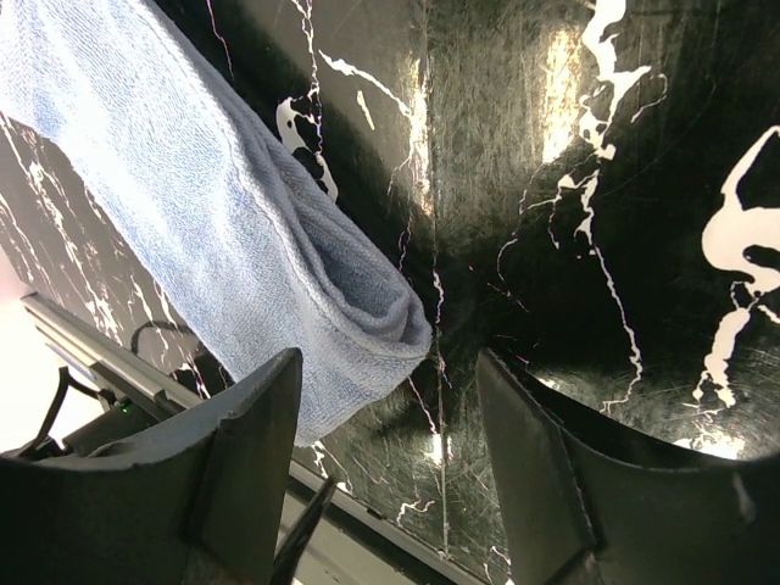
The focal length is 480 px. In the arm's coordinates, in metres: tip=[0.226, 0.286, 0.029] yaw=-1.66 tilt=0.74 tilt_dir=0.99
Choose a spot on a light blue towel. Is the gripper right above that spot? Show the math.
Light blue towel: at (256, 256)
Going straight down, the gripper lands at: (389, 359)
Error right in the picture ~ -0.057 m
Error up in the picture ~ 0.020 m
Picture right, in the arm's axes = (cos(yaw), sin(yaw)) = (cos(-1.66), sin(-1.66)) = (-0.089, -0.996)
Picture up, in the arm's axes = (-sin(yaw), cos(yaw)) = (0.996, -0.089)
Move = error right * picture right + error up * picture up = -0.057 * (-0.089, -0.996) + 0.020 * (0.996, -0.089) = (0.025, 0.055) m
Goal = tip + move = (0.226, 0.286) + (0.025, 0.055) = (0.251, 0.341) m
Distance to move = sqrt(0.025**2 + 0.055**2) = 0.060 m
Lined up (within 0.02 m)? 0.060 >= 0.02, so no
